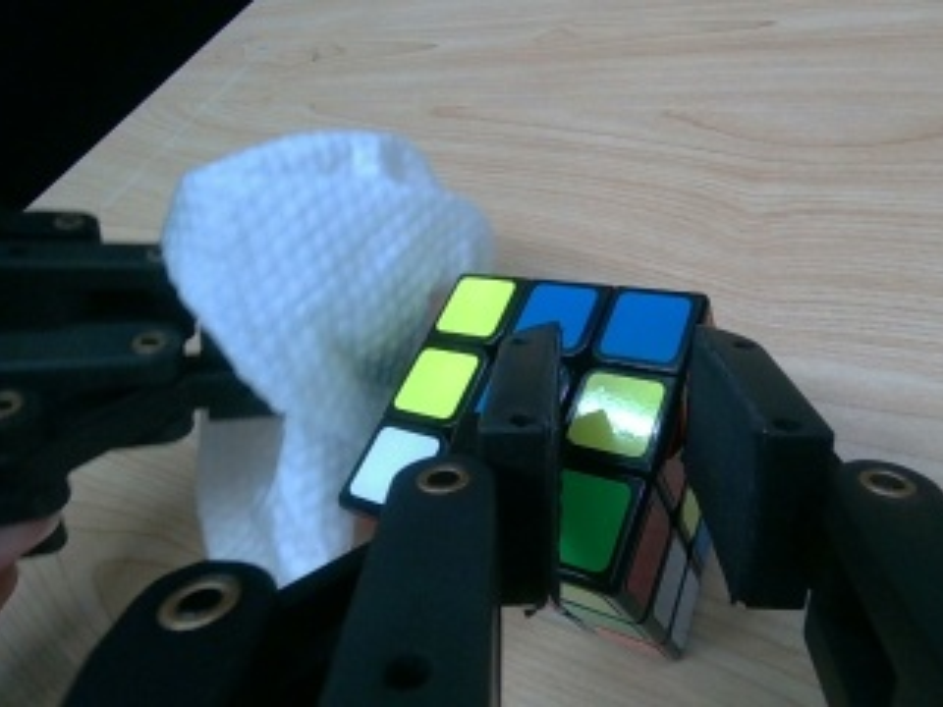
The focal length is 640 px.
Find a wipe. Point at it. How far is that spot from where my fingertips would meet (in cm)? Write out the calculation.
Where the fingertips would meet: pixel (612, 390), depth ≈ 11.2 cm
Wipe: pixel (322, 234), depth ≈ 12.1 cm
Forward = object depth − fingertip depth = 12.1 − 11.2 = 0.9 cm
Right of the fingertips ≈ -5.4 cm
Down from the fingertips ≈ -2.9 cm
Total distance = √(forward² + right² + down²) = √(0.9² + (-5.4)² + (-2.9)²) = 6.2 cm
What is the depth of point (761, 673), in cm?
12.9
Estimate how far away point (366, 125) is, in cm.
31.4
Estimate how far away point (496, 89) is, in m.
0.29
